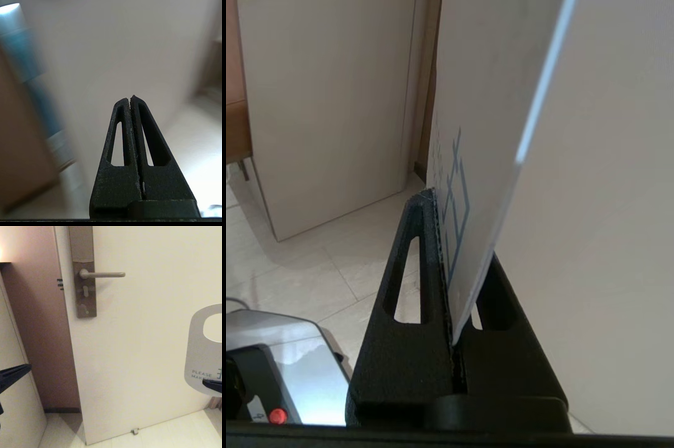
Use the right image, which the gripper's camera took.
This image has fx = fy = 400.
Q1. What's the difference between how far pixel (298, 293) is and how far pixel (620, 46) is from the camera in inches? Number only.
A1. 22.1

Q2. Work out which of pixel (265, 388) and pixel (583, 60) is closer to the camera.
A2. pixel (583, 60)

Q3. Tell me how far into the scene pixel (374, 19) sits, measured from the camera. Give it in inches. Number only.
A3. 31.5

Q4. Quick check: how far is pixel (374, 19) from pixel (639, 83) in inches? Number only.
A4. 22.6

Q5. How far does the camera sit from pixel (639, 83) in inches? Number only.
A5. 16.7

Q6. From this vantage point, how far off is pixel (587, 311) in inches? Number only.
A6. 26.1

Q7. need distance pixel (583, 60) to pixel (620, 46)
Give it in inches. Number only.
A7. 1.6

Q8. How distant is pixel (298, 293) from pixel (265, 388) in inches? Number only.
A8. 14.3

